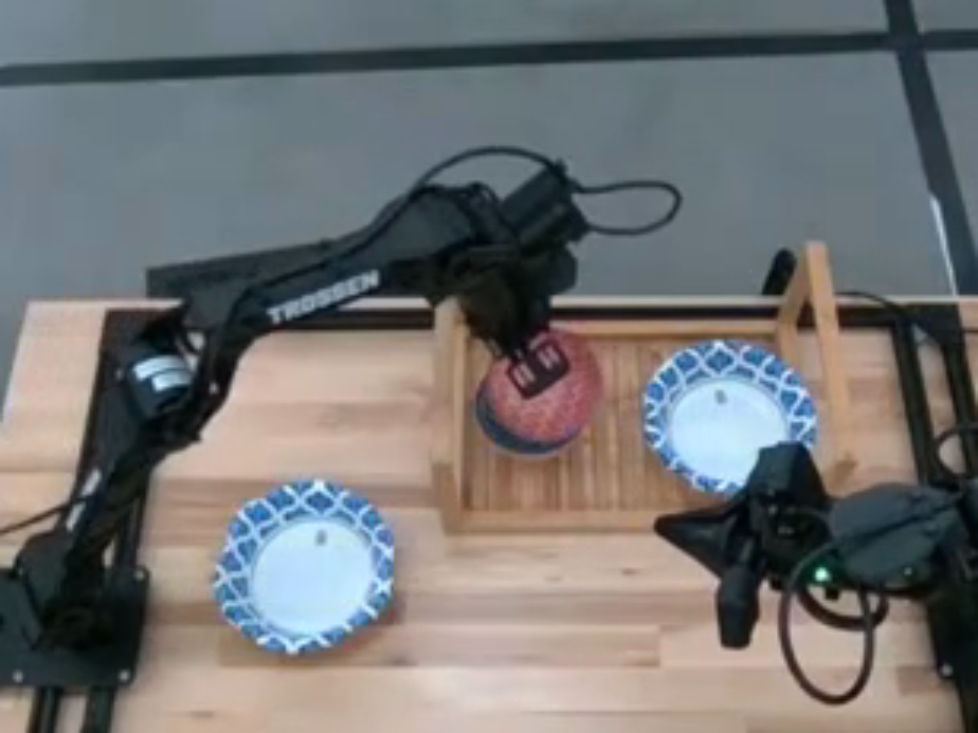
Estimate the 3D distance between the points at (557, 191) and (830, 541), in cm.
36.1
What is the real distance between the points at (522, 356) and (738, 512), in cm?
27.5
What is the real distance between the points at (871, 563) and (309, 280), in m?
0.45
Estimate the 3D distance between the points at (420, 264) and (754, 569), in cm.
33.9
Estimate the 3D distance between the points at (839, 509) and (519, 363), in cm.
34.0
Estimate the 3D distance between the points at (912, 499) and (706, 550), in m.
0.18
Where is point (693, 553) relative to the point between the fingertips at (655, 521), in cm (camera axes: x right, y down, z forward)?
2.6, 2.3, -2.3
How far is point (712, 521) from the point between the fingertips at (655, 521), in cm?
4.5
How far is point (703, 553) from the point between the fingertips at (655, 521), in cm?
4.8
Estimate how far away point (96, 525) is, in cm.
85.6
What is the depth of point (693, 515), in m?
0.79
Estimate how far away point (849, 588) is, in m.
0.72
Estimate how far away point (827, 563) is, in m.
0.72
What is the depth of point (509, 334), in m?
0.97
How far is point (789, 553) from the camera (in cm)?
72.9
